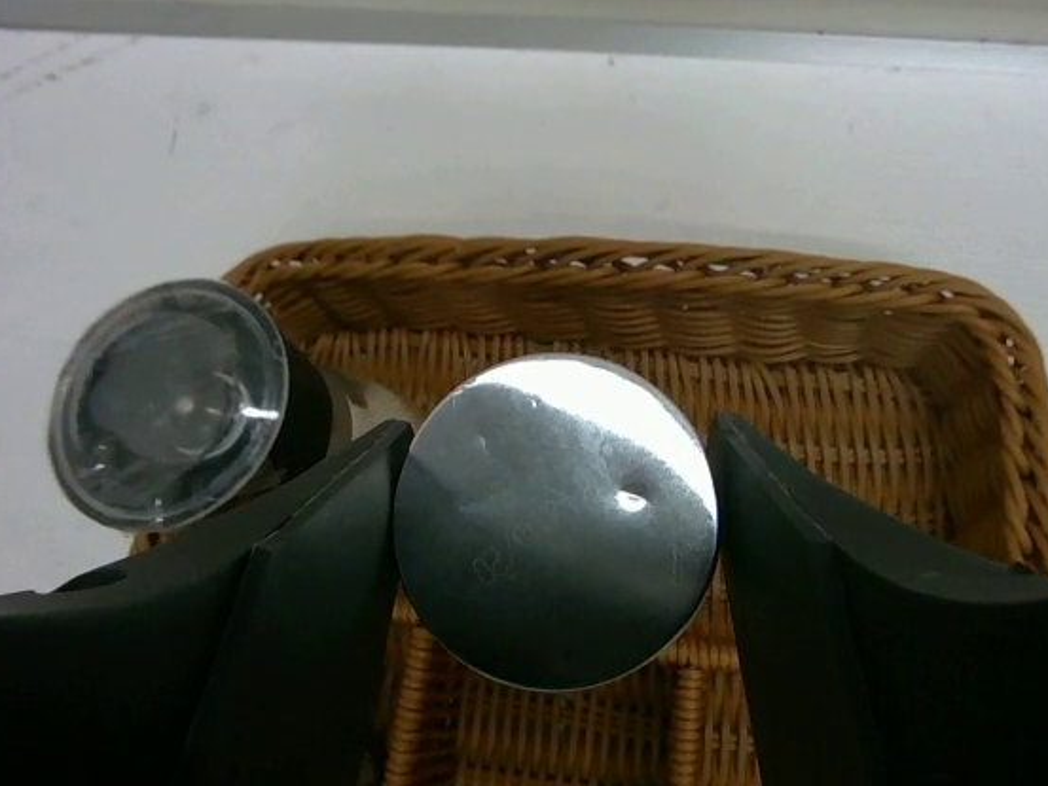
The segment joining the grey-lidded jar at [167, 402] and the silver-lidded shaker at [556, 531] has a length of 11.2 cm.
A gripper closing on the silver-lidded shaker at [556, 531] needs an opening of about 5.3 cm.
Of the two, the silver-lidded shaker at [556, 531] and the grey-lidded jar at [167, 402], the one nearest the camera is the silver-lidded shaker.
